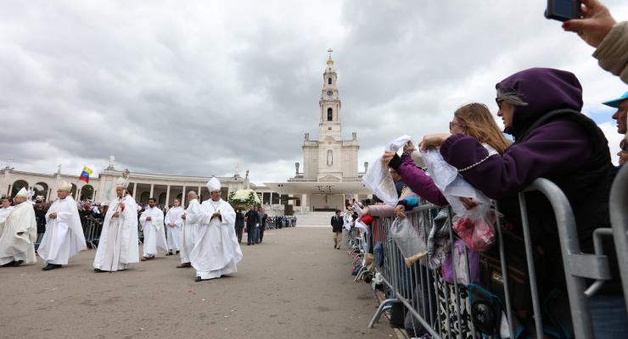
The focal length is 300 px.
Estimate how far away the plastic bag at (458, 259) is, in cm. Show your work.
Endpoints: (459, 238), (460, 284)
Real size ≈ 28.6 cm
Size in pixels = sqrt((460 - 459)^2 + (284 - 238)^2) = 46 px
Depth = focal length * real size / size in pixels = 300 * 28.6 / 46 = 186.5 cm
